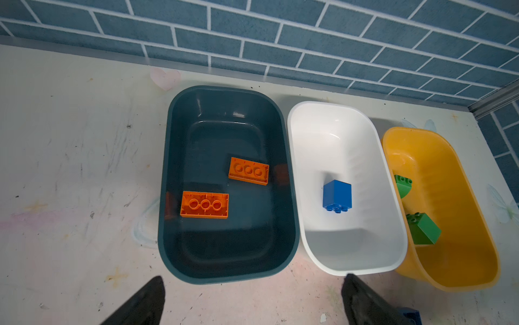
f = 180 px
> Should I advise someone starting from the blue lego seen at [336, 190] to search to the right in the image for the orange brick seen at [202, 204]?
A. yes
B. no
B
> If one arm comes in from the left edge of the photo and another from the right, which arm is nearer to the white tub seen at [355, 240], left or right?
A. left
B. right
B
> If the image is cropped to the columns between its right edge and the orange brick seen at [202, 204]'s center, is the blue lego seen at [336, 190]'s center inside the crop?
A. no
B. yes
B
